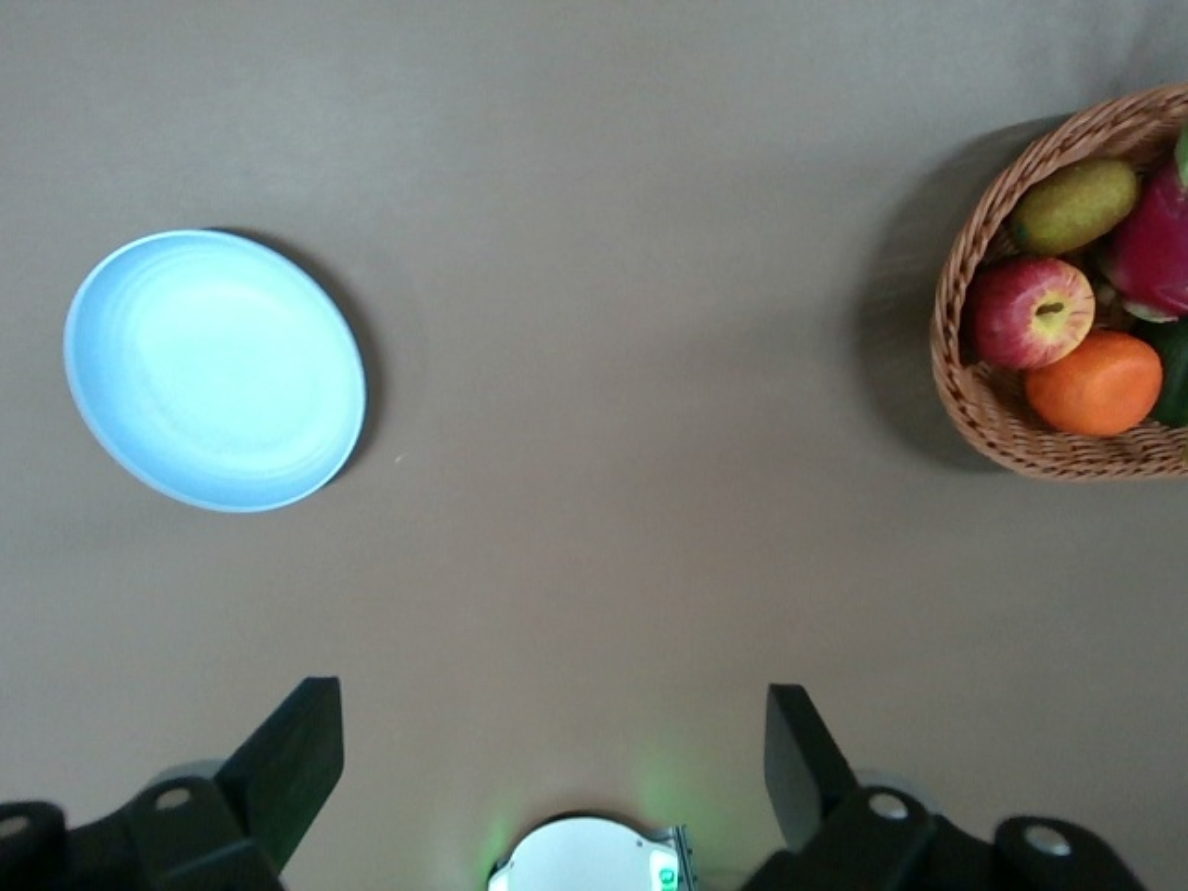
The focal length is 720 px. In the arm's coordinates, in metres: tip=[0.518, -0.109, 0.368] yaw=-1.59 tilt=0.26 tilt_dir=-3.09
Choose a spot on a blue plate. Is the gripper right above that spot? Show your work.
Blue plate: at (212, 370)
Where the gripper would land: (573, 362)
Offset right in the image ~ -0.255 m
Offset up in the image ~ 0.003 m
Image right, in the arm's axes = (cos(yaw), sin(yaw)) = (cos(-1.59), sin(-1.59)) = (-0.019, -1.000)
Image up, in the arm's axes = (-sin(yaw), cos(yaw)) = (1.000, -0.019)
Move = offset right * image right + offset up * image up = -0.255 * (-0.019, -1.000) + 0.003 * (1.000, -0.019) = (0.008, 0.255) m
Target = tip + move = (0.518, -0.109) + (0.008, 0.255) = (0.526, 0.146) m
Length of the move = sqrt(0.008**2 + 0.255**2) = 0.255 m
Lined up (within 0.02 m)? 0.255 >= 0.02, so no
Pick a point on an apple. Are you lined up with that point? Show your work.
Apple: at (1031, 312)
Where the gripper would land: (573, 362)
Offset right in the image ~ 0.281 m
Offset up in the image ~ 0.040 m
Image right, in the arm's axes = (cos(yaw), sin(yaw)) = (cos(-1.59), sin(-1.59)) = (-0.019, -1.000)
Image up, in the arm's axes = (-sin(yaw), cos(yaw)) = (1.000, -0.019)
Move = offset right * image right + offset up * image up = 0.281 * (-0.019, -1.000) + 0.040 * (1.000, -0.019) = (0.035, -0.282) m
Target = tip + move = (0.518, -0.109) + (0.035, -0.282) = (0.553, -0.391) m
Length of the move = sqrt(0.035**2 + (-0.282)**2) = 0.284 m
Lined up (within 0.02 m)? 0.284 >= 0.02, so no
